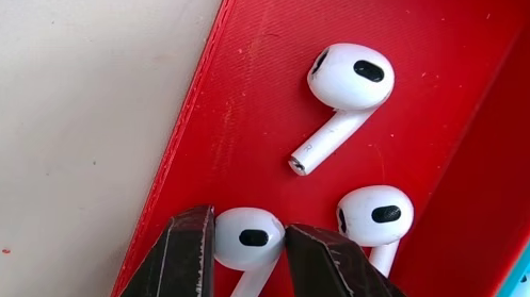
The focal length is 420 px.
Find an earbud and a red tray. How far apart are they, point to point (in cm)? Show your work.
Earbud: pixel (350, 77), depth ≈ 8.9 cm
Red tray: pixel (468, 135), depth ≈ 10.8 cm
Difference across the image ≈ 3.8 cm
Depth difference = 10.8 − 8.9 = 1.9 cm
Total distance = √(difference across the image² + depth difference²) = √(3.8² + 1.9²) = 4.2 cm
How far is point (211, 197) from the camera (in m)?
0.103
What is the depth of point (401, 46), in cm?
9.9
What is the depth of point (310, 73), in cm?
9.5
